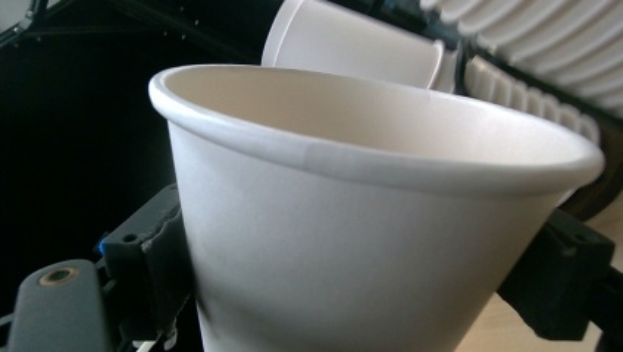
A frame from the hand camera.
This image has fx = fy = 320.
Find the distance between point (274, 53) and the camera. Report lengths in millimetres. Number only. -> 217
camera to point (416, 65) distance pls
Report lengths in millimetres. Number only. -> 203
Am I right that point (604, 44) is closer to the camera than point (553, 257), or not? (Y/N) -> N.
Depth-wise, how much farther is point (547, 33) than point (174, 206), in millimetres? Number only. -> 75
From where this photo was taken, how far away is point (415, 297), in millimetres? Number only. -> 53
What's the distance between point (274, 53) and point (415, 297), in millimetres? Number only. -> 198
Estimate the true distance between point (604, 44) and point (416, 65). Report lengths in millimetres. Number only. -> 89
